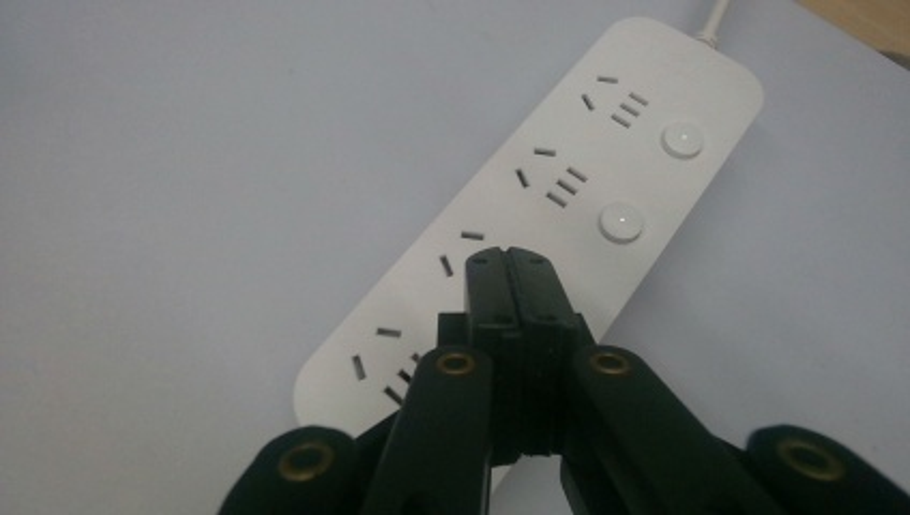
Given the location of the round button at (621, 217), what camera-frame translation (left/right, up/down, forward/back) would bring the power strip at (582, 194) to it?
1.1 cm to the right, 0.8 cm down, 0.5 cm back

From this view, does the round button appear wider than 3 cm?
No

